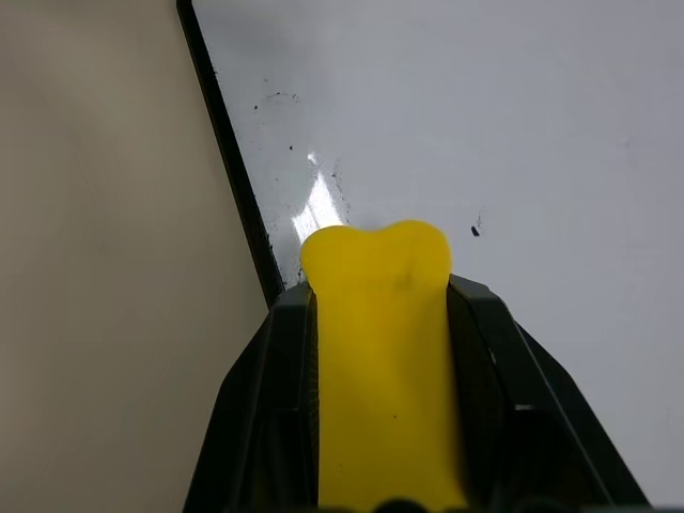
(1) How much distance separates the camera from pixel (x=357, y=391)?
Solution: 0.082 m
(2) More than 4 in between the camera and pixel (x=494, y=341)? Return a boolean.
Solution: false
